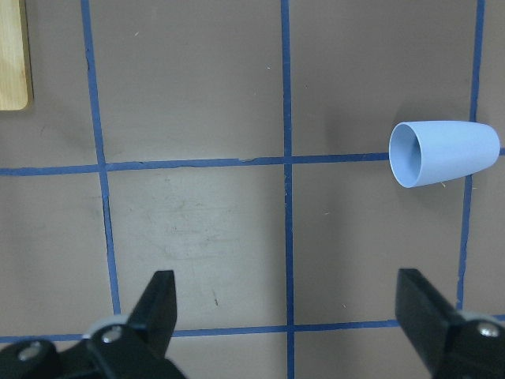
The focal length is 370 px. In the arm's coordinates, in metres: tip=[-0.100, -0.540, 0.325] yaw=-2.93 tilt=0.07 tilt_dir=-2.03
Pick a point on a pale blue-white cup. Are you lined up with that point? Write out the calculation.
Pale blue-white cup: at (430, 151)
Spot straight below the gripper: (262, 180)
Gap right in the image ~ 0.181 m
Gap up in the image ~ 0.039 m
Image right, in the arm's axes = (cos(yaw), sin(yaw)) = (cos(-2.93), sin(-2.93)) = (-0.978, -0.210)
Image up, in the arm's axes = (-sin(yaw), cos(yaw)) = (0.210, -0.978)
Move = gap right * image right + gap up * image up = 0.181 * (-0.978, -0.210) + 0.039 * (0.210, -0.978) = (-0.169, -0.076) m
New position = tip + move = (-0.100, -0.540) + (-0.169, -0.076) = (-0.269, -0.616) m
Distance to move = sqrt((-0.169)**2 + (-0.076)**2) = 0.185 m
Lined up (within 0.02 m)? 0.185 >= 0.02, so no
